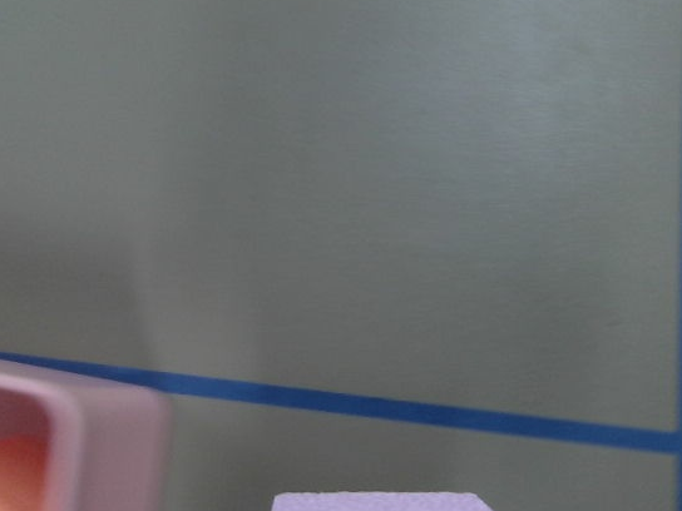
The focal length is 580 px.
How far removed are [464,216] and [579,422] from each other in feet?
0.375

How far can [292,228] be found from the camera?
0.998 feet

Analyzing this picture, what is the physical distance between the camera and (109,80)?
1.076ft

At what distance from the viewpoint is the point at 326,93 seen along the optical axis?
0.312 metres

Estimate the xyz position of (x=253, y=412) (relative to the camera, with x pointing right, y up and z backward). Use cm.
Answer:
(-4.4, -8.0, -29.3)

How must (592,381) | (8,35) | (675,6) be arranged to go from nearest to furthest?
(592,381) → (675,6) → (8,35)

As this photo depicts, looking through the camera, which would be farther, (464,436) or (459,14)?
(459,14)

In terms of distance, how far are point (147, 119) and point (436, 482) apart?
24.6 cm

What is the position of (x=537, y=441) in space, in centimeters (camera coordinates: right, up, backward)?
(9.4, -9.0, -27.6)

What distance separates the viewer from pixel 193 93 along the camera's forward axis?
0.321m

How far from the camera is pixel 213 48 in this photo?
0.323 metres

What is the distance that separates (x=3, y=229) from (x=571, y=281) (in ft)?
1.004

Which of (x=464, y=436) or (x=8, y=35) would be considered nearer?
(x=464, y=436)

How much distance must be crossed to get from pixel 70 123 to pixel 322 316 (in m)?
0.181

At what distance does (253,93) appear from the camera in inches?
12.48

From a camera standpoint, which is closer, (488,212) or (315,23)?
(488,212)

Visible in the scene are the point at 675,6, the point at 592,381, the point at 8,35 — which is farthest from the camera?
the point at 8,35

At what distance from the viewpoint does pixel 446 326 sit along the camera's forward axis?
28.8cm

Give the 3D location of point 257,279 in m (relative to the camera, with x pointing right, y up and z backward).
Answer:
(-0.044, -0.013, -0.303)

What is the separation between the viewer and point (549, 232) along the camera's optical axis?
28.9 cm

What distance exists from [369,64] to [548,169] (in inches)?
4.28

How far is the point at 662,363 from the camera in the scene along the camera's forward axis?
0.900 feet

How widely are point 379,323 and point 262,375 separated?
6.5 centimetres
